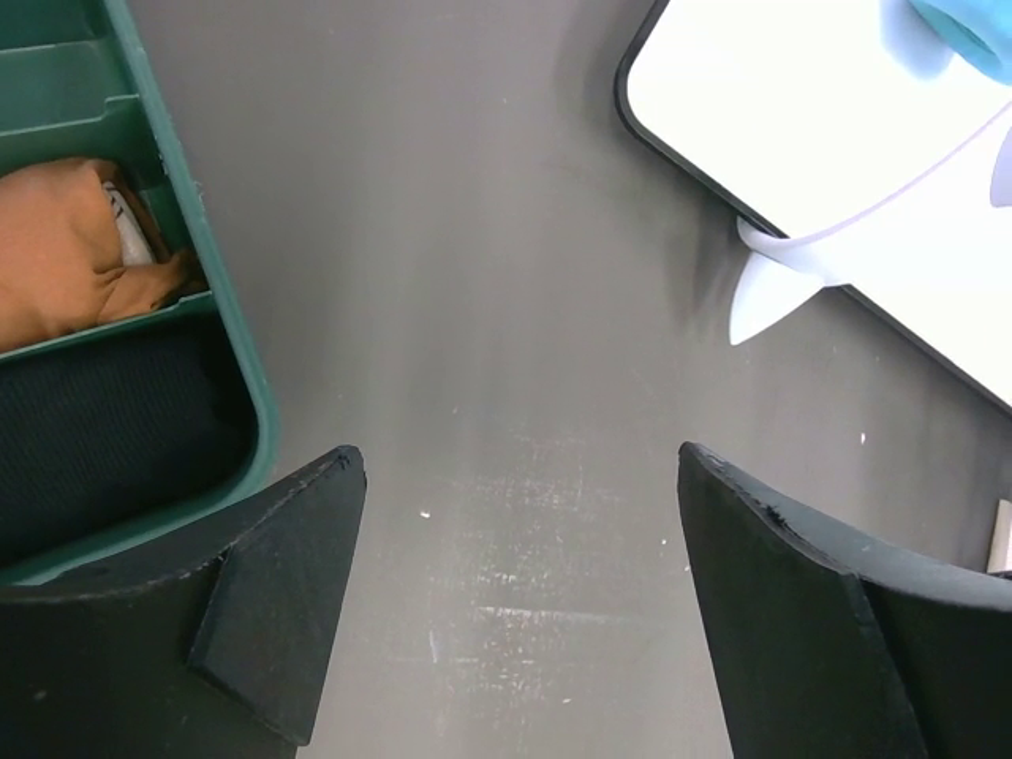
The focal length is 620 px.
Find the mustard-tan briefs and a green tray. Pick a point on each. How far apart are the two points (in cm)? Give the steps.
Mustard-tan briefs: pixel (64, 237), depth ≈ 17.4 cm
Green tray: pixel (174, 174), depth ≈ 17.2 cm
Difference in the image plane ≈ 3.7 cm
Depth difference = 17.4 - 17.2 = 0.2 cm
Distance = √(difference in the image plane² + depth difference²) = √(3.7² + 0.2²) = 3.7 cm
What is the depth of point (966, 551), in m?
0.412
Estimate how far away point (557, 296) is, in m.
0.308
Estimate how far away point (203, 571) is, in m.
0.076
